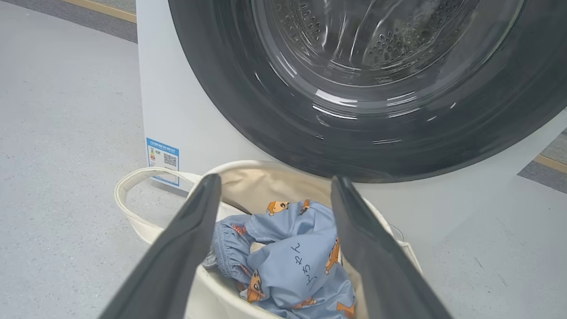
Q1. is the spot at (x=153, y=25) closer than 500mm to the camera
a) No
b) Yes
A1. b

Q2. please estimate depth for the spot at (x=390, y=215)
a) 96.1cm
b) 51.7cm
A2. b

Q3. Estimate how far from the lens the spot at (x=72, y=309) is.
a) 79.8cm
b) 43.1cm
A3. b

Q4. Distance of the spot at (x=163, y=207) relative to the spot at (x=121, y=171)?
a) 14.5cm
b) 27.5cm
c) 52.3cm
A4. a

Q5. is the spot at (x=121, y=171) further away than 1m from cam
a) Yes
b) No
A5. b

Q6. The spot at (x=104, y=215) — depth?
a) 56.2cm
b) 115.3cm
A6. a

